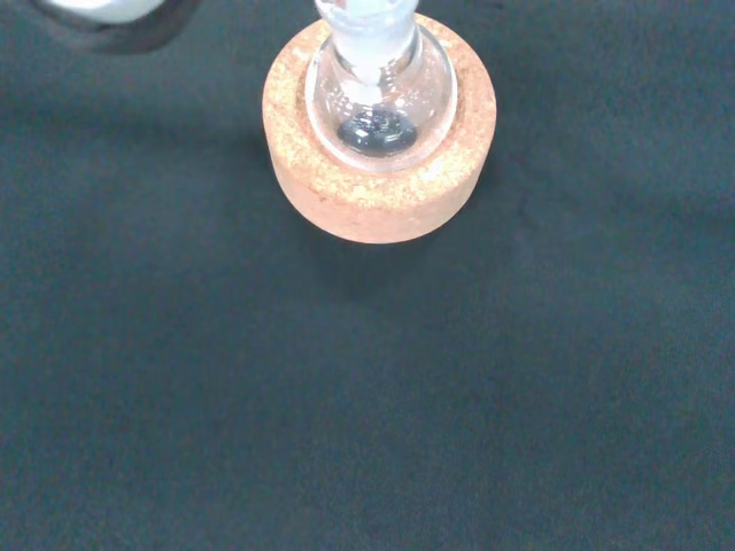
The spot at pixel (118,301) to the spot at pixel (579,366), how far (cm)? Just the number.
15.6

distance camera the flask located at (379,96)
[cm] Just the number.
21.6

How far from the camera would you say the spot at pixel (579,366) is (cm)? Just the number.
23.6

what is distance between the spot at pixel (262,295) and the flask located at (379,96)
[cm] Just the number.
7.8

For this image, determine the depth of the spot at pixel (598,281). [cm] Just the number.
24.6

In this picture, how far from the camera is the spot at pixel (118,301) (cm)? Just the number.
23.8

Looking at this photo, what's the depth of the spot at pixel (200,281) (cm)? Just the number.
24.1

